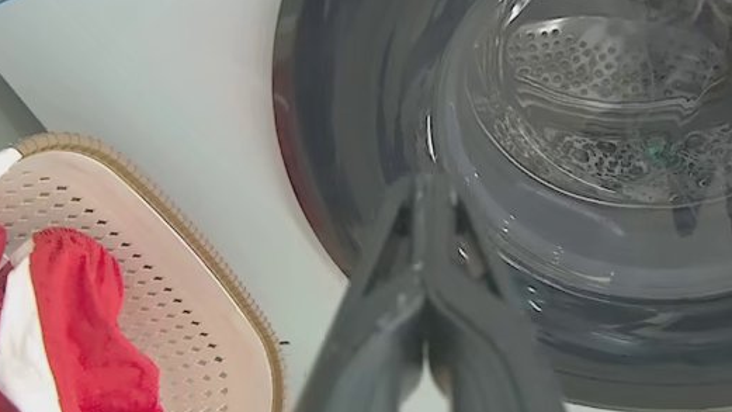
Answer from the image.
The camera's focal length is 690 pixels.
In this image, the depth of the surface at (676,106) is roughly 467mm.
Looking at the surface at (696,79) and the surface at (86,75), the camera sits closer to the surface at (696,79).
The surface at (219,404) has a depth from the camera of 563mm.
A straight line from the surface at (86,75) to the surface at (599,232) would be 410mm long.
